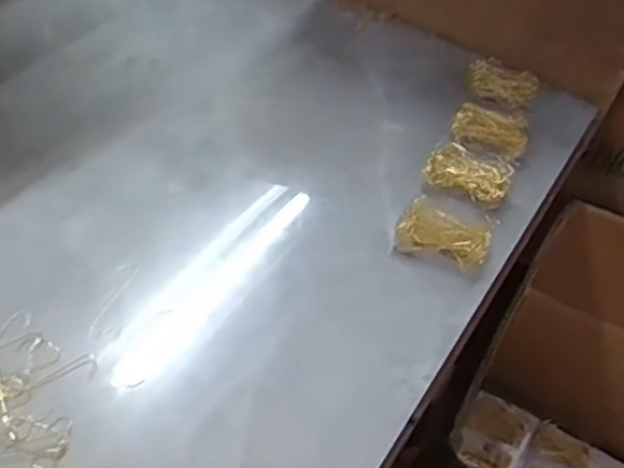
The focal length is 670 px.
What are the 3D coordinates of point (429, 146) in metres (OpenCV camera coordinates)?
(0.108, -0.080, 0.613)

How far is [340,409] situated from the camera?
1.493 ft

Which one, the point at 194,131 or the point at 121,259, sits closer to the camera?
the point at 121,259

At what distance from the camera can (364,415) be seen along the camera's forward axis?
1.490 feet

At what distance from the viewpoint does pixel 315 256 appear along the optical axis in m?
0.524

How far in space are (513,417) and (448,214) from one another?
52.5cm

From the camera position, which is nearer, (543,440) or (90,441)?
(90,441)

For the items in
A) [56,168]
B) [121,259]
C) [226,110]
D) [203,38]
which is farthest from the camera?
[203,38]

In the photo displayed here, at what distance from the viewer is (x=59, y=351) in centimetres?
45.3

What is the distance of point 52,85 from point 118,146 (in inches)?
3.63

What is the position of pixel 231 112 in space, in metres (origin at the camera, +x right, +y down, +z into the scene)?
(-0.075, -0.114, 0.632)

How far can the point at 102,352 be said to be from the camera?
1.486 ft

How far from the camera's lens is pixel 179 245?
524 millimetres

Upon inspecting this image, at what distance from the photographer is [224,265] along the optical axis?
0.513 m

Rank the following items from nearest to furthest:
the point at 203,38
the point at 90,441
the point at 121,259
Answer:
the point at 90,441 < the point at 121,259 < the point at 203,38

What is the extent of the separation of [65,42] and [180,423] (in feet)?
1.363

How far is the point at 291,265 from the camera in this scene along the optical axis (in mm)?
520

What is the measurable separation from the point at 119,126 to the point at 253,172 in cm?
13.2

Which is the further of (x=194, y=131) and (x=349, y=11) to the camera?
(x=349, y=11)

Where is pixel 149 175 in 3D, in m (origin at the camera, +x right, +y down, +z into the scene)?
(-0.139, -0.049, 0.573)

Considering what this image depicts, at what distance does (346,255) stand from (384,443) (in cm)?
15.2

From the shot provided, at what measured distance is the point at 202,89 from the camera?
652mm

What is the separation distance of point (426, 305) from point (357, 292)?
54 millimetres
